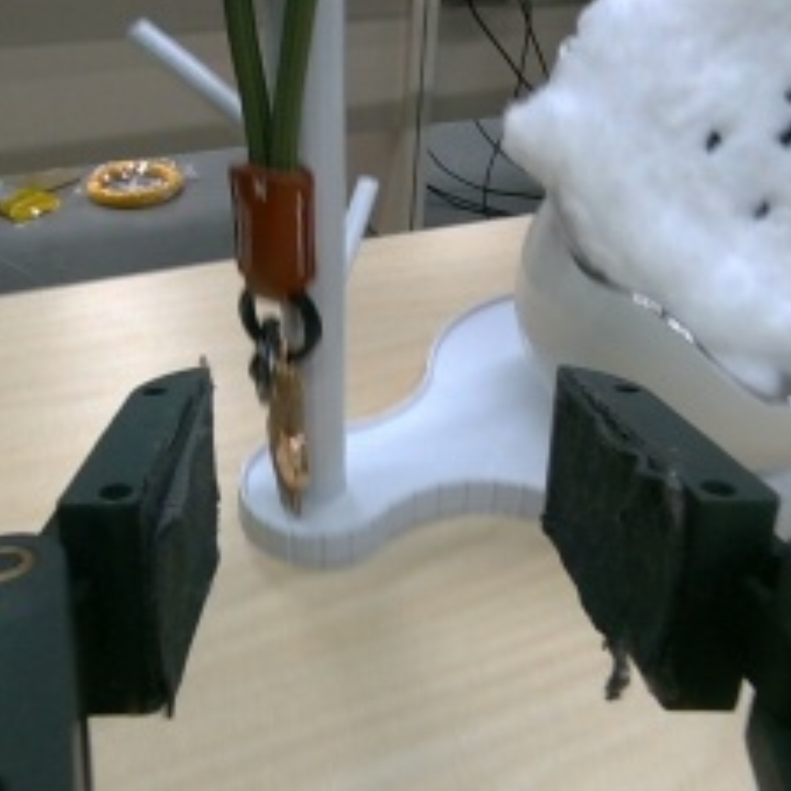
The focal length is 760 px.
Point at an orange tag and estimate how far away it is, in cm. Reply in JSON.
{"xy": [271, 194], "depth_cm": 18.8}
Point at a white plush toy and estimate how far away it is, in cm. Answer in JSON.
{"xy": [750, 141], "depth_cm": 23.6}
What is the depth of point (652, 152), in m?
0.23
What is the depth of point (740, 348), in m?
0.23
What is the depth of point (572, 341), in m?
0.25
